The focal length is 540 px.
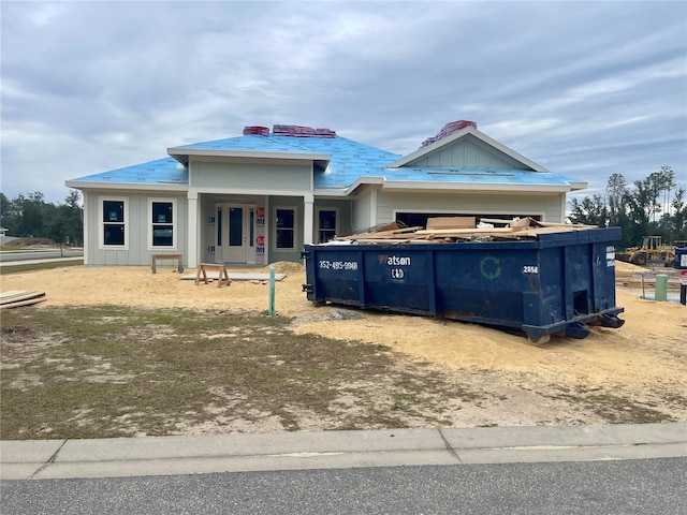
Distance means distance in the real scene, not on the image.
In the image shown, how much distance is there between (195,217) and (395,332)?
11804 mm

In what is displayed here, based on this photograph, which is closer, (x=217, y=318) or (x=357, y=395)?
(x=357, y=395)

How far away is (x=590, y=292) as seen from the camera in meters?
8.25

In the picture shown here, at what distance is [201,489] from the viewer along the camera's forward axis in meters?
3.48

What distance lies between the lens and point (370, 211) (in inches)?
691

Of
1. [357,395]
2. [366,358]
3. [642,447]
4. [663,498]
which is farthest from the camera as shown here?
[366,358]

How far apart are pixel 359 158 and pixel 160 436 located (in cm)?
1959

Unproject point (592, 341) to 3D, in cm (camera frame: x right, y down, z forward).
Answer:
(379, 129, 829)

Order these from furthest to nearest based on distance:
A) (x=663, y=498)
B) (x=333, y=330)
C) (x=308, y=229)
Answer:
(x=308, y=229), (x=333, y=330), (x=663, y=498)

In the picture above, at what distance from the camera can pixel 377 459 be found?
3.94 m

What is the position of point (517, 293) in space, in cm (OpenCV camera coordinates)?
(244, 50, 760)

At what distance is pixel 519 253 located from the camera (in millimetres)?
7539

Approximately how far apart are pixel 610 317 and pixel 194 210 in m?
13.5

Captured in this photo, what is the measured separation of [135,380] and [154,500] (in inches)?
105

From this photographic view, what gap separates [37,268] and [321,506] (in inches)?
945

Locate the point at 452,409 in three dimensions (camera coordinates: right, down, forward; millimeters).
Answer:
(1004, 1399, 5004)

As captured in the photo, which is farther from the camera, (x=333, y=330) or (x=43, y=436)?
(x=333, y=330)

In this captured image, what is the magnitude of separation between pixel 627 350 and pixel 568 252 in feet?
5.50

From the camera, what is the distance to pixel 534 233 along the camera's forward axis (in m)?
7.62

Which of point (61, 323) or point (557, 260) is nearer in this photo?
point (557, 260)

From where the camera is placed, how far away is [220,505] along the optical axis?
329 centimetres

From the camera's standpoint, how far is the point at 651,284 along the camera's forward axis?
20078 millimetres

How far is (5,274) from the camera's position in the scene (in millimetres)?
19688
